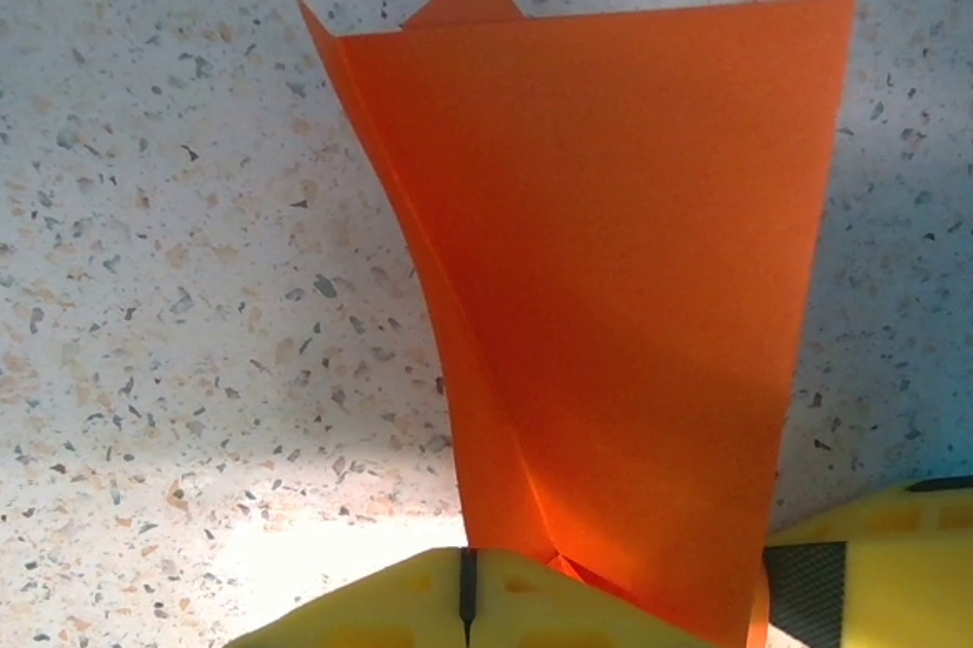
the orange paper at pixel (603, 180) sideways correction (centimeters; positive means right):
2
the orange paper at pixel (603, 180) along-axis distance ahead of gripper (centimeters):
4
